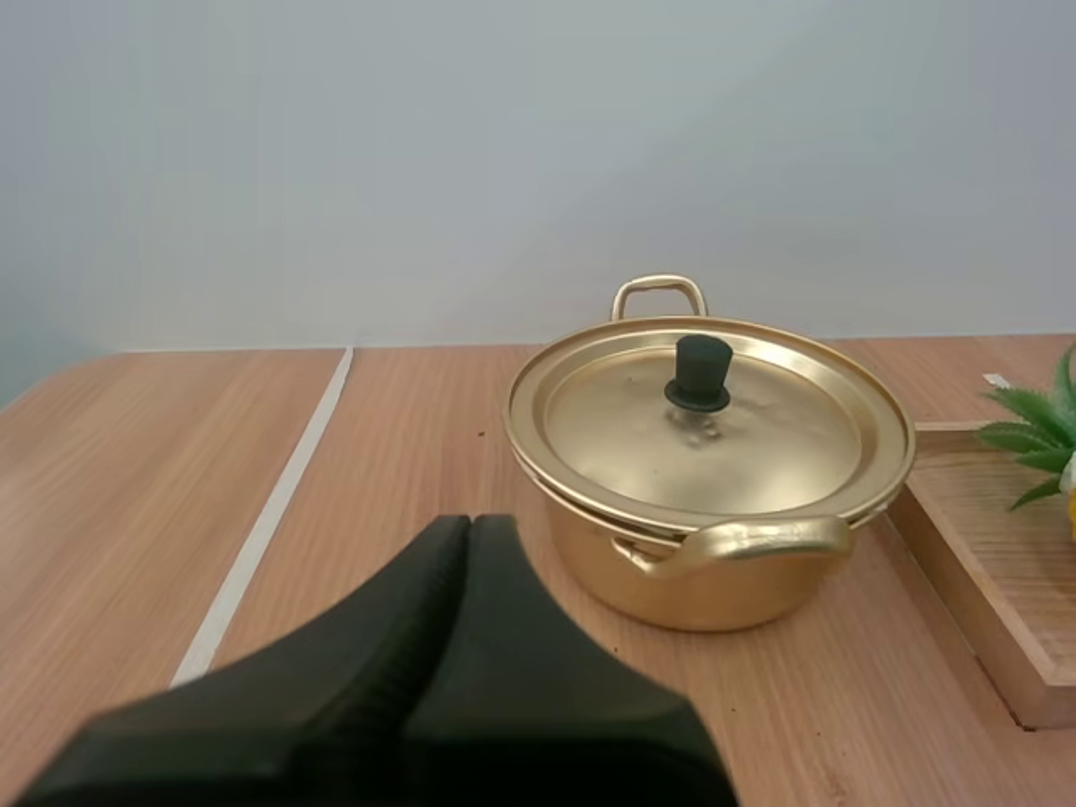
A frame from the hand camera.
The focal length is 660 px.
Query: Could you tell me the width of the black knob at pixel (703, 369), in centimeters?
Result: 2.1 cm.
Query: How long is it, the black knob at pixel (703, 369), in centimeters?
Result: 3.2 cm.
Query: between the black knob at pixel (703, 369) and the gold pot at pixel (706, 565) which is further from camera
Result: The black knob.
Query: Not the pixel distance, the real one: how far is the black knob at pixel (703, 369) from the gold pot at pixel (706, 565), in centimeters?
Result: 9.3 cm.
